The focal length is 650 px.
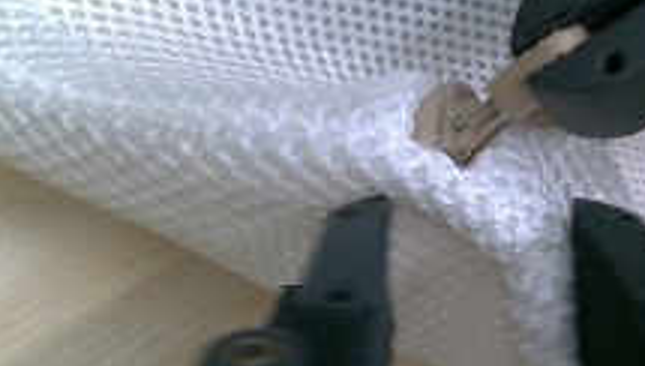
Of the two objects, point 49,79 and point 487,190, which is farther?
point 49,79

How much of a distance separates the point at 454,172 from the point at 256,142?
2.9cm

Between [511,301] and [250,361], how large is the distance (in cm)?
4.3

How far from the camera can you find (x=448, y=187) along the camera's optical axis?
90mm

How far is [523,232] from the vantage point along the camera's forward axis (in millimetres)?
91

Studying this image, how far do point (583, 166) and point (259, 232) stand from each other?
0.177 ft

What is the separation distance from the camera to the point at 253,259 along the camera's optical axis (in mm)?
118

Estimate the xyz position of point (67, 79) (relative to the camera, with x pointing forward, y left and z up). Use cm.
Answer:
(11.9, 4.1, 1.7)

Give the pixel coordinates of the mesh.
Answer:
[505, 211]

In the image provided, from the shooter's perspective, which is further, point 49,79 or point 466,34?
point 466,34

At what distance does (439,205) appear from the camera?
91 millimetres

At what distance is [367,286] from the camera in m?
0.073

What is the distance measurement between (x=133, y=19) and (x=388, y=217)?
0.096m

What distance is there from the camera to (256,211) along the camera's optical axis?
106 mm

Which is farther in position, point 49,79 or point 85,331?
point 85,331

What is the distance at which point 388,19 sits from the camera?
159 mm

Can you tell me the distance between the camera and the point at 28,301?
0.471 feet

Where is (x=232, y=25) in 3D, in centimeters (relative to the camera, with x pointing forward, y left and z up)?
(16.6, 2.0, 3.7)
